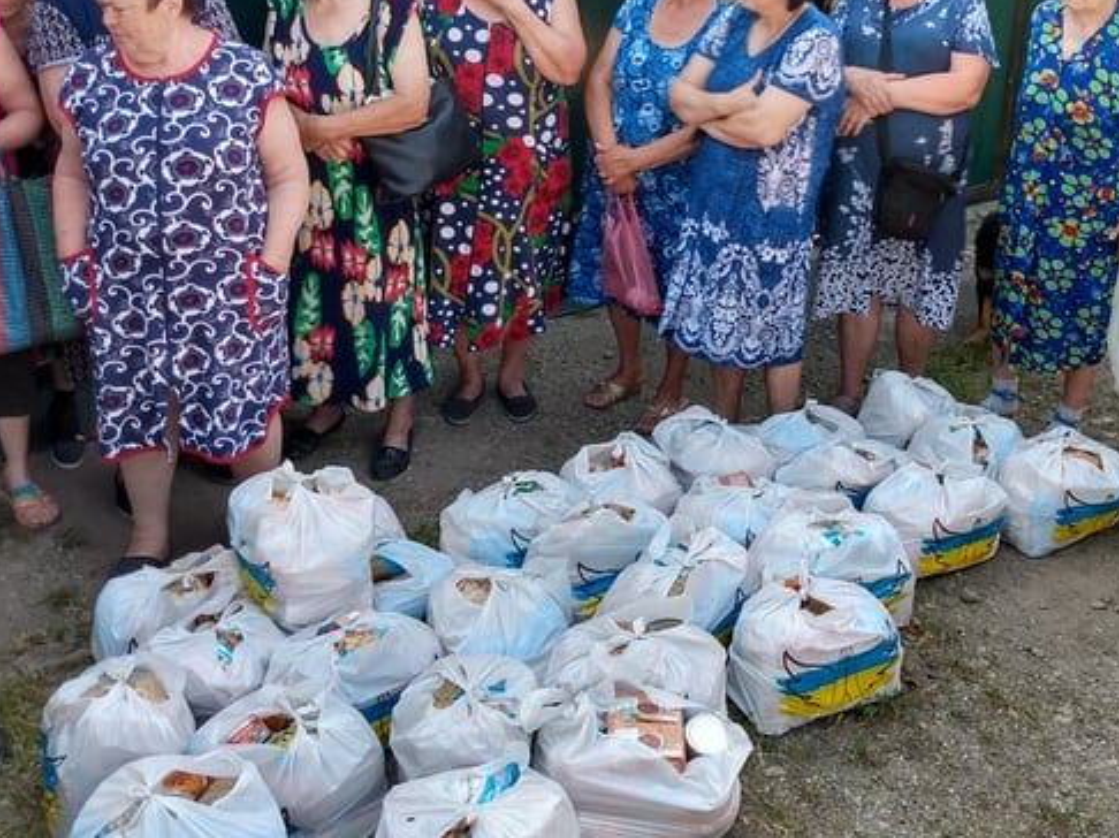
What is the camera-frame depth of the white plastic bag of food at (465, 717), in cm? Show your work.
Opposite edges: (390, 717), (538, 717)
Physical size across the view ≈ 29.1 cm
Apparent size = 538 - 390 = 148 px
Focal length ≈ 1510 px
Depth = focal length × physical size / apparent size = 1510 × 29.1 / 148 = 296.9 cm
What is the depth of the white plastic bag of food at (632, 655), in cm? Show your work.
Opposite edges: (543, 659), (726, 681)
Physical size across the view ≈ 39.0 cm
Apparent size = √((726 - 543)² + (681 - 659)²) = 184 px
Depth = focal length × physical size / apparent size = 1510 × 39.0 / 184 = 320.1 cm
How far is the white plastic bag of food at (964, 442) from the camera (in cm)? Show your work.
Opposite edges: (918, 428), (1017, 444)
Physical size across the view ≈ 29.2 cm
Apparent size = √((1017 - 918)² + (444 - 428)²) = 100 px
Depth = focal length × physical size / apparent size = 1510 × 29.2 / 100 = 440.9 cm
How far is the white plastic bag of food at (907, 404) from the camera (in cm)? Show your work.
Opposite edges: (870, 378), (952, 409)
Physical size across the view ≈ 26.6 cm
Apparent size = √((952 - 870)² + (409 - 378)²) = 88 px
Depth = focal length × physical size / apparent size = 1510 × 26.6 / 88 = 456.4 cm
